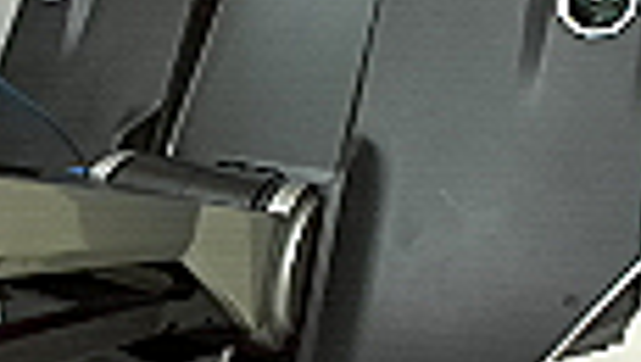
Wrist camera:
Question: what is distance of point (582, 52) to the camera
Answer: 39.9 centimetres.

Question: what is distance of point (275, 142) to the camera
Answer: 47.6 centimetres.

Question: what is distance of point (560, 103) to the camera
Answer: 39.8 centimetres.

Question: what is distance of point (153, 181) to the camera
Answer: 36.4 centimetres.

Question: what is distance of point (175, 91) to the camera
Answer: 49.6 centimetres.

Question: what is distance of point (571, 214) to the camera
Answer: 38.3 centimetres.

